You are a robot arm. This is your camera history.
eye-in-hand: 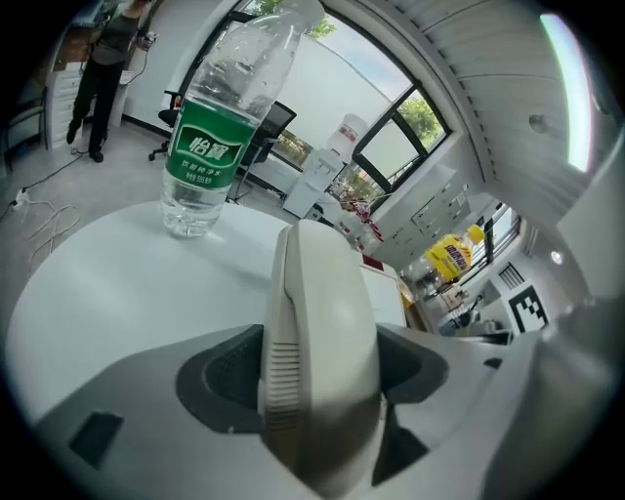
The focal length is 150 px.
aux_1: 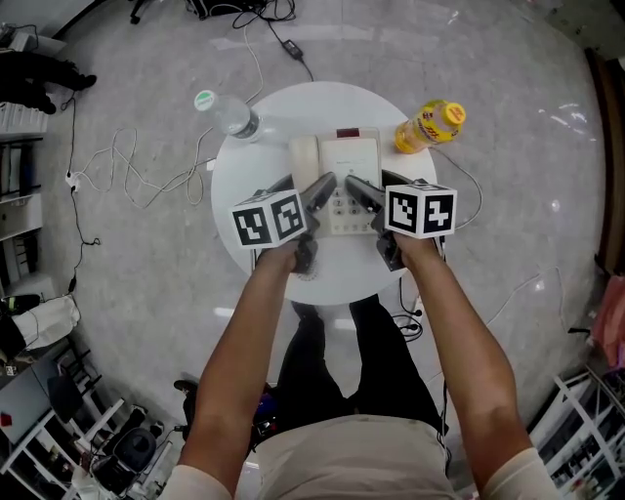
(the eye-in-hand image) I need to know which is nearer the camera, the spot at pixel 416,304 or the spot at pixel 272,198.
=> spot at pixel 272,198
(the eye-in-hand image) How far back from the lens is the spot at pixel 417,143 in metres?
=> 1.68
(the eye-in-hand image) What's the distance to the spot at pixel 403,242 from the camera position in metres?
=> 2.01
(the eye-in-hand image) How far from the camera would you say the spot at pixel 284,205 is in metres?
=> 1.71
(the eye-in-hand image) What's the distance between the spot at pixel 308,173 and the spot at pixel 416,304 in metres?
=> 2.49
